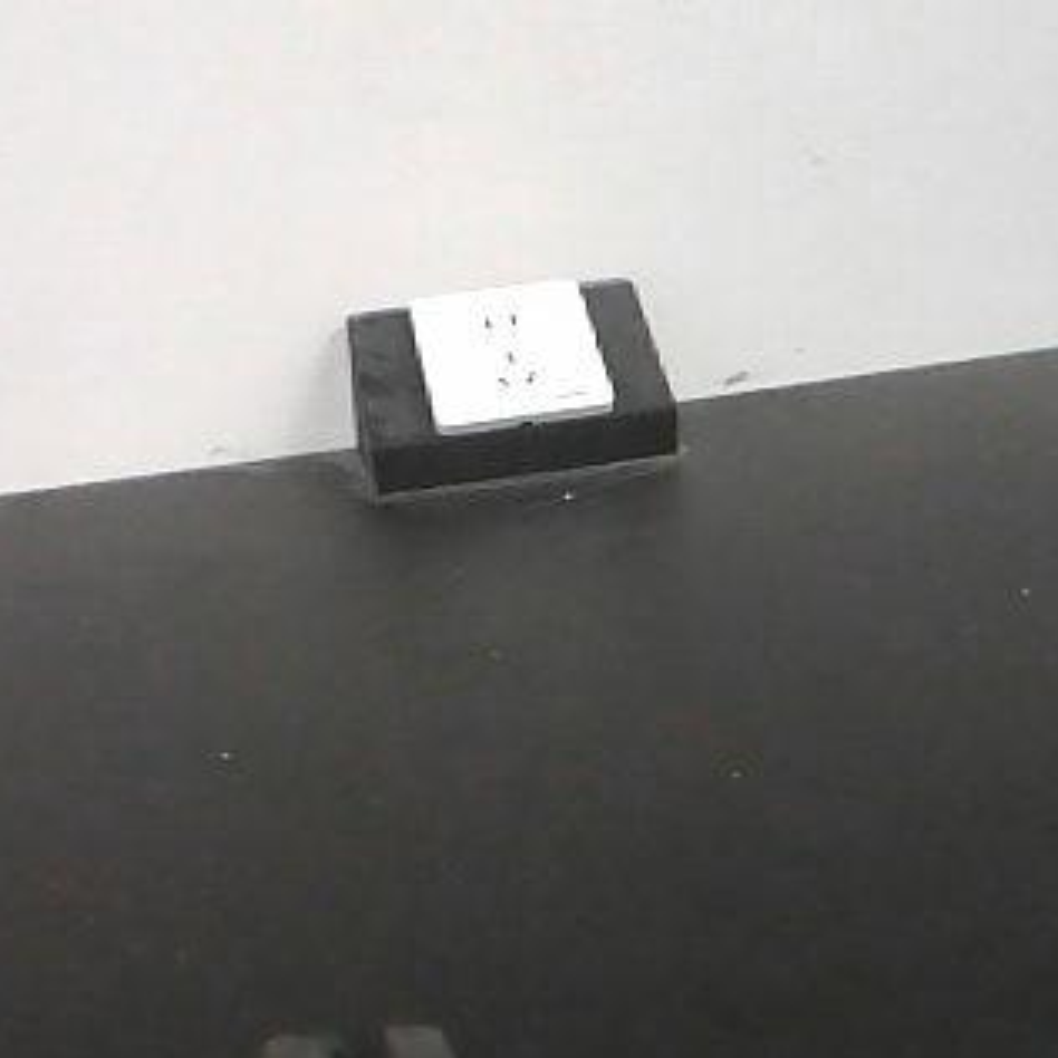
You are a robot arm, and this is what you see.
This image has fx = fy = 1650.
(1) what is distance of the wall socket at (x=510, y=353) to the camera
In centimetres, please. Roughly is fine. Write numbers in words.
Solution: eighty-one centimetres
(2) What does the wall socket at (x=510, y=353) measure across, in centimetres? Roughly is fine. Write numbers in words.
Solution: nine centimetres
